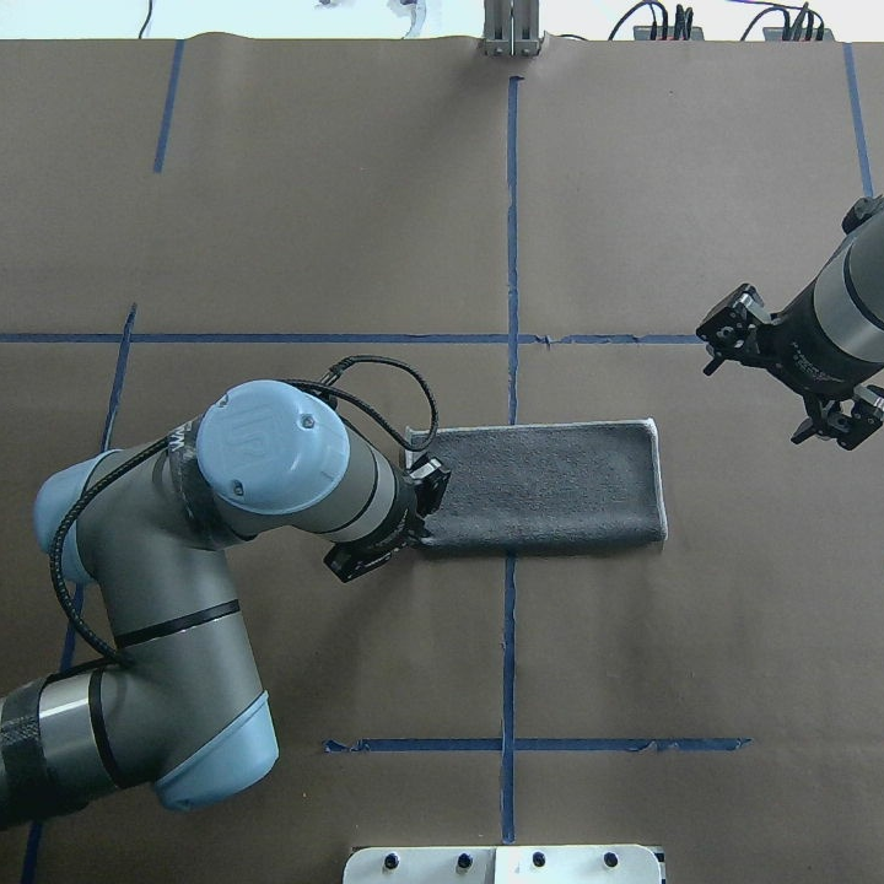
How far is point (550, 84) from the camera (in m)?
1.02
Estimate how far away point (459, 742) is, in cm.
75.7
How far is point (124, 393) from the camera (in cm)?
86.7
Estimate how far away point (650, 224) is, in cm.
94.8
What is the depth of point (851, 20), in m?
1.20
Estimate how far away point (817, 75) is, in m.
1.02
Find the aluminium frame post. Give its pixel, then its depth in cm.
(511, 28), 99.2 cm
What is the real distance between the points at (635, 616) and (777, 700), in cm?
14.5
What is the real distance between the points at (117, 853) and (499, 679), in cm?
34.7
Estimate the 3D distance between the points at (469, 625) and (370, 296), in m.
0.37
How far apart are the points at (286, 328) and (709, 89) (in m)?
0.57
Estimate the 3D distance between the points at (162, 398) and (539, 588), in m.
0.42
